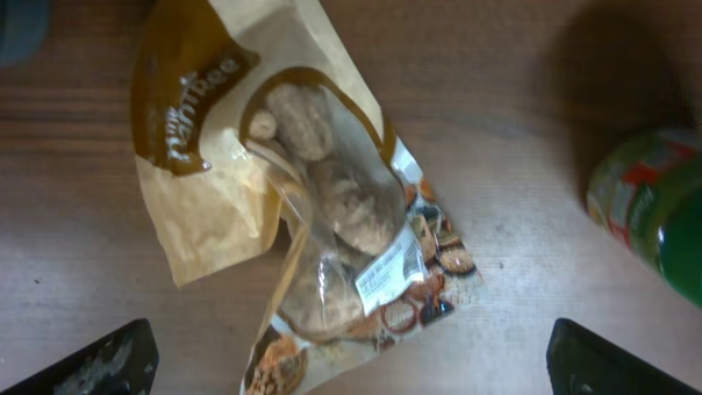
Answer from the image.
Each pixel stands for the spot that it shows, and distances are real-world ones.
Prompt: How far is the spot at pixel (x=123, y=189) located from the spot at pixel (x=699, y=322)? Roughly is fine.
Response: 377 mm

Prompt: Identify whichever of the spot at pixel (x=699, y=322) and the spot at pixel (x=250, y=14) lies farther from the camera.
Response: the spot at pixel (x=699, y=322)

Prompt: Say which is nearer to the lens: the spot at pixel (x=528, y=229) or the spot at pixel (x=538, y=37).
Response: the spot at pixel (x=538, y=37)

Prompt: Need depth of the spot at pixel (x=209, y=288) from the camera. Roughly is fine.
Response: 246 mm

